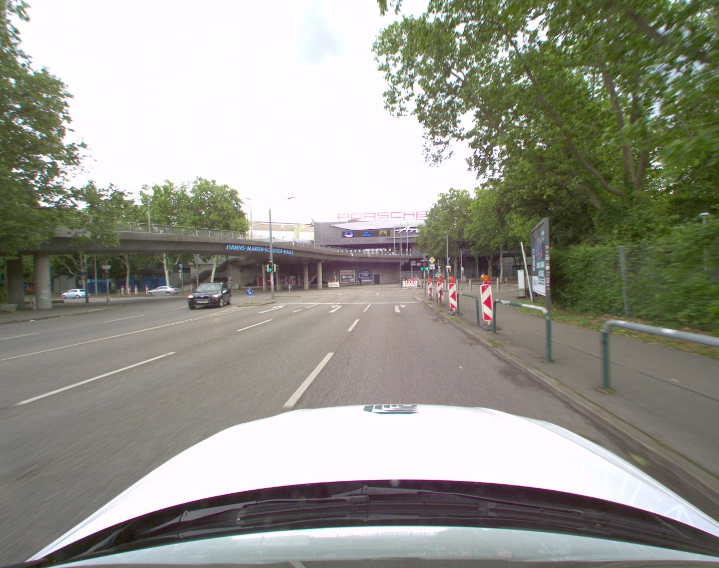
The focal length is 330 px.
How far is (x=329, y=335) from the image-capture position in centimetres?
915

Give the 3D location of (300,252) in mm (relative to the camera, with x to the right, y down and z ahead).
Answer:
(-8950, -4898, 52035)

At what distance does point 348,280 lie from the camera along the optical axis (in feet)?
231

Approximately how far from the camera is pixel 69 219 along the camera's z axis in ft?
81.8

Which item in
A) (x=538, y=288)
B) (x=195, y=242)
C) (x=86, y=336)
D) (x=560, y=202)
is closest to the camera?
(x=86, y=336)

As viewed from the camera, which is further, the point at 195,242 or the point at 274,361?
the point at 195,242

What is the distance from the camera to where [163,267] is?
63567 mm

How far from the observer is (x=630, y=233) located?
11190mm

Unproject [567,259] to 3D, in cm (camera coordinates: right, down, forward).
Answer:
(750, -88, 1122)

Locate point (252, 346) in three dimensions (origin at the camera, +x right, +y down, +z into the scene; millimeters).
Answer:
(-2450, 1438, 7897)

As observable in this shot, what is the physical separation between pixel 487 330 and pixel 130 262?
76.0 metres

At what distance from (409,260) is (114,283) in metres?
62.7

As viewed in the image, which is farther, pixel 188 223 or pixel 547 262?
pixel 188 223

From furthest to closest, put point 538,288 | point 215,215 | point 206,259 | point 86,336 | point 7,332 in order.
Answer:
point 206,259 > point 215,215 > point 7,332 > point 538,288 > point 86,336

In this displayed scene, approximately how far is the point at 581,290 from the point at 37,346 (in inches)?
628

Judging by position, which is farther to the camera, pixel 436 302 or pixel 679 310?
pixel 436 302

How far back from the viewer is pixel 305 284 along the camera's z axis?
200 ft

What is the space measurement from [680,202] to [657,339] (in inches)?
1338

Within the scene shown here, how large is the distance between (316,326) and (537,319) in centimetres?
719

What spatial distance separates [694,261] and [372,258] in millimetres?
62514

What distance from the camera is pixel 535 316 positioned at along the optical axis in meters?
11.1

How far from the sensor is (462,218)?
199ft

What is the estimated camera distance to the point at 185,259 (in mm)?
77784
